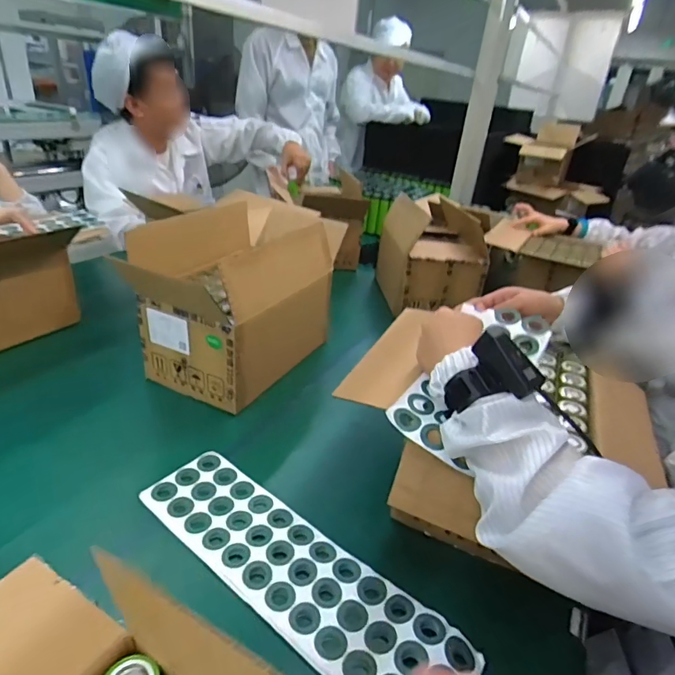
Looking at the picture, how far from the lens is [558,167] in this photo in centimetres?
190.6

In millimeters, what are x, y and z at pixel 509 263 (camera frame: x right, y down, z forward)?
(421, -182, 1138)

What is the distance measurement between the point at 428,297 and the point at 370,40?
167.5 cm

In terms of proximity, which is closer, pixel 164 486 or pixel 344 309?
pixel 164 486

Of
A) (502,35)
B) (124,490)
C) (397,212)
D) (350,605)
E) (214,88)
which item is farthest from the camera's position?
(214,88)

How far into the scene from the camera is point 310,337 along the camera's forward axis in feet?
2.863

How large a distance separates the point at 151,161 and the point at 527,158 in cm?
152.0

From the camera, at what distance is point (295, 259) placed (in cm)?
76.2

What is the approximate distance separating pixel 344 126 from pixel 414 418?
200.8cm

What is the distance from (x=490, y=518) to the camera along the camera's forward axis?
393 millimetres

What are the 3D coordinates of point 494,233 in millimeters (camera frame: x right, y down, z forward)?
(417, -276, 1234)

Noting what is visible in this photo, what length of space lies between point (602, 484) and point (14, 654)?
16.41 inches

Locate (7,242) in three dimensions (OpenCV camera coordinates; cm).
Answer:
(-50.8, -14.7, 71.4)

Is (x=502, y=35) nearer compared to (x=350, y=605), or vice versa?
(x=350, y=605)

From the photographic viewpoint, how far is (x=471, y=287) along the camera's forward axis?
1.035 m

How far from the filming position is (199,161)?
154.5cm

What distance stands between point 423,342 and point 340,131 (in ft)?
6.231

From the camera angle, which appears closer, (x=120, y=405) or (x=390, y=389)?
(x=390, y=389)

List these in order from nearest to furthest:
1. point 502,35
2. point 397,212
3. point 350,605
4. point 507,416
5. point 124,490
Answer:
point 507,416
point 350,605
point 124,490
point 397,212
point 502,35

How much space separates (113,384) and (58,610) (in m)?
0.557

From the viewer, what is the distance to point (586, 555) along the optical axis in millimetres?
343

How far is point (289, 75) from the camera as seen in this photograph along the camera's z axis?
1.711 meters

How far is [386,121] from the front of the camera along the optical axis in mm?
2064
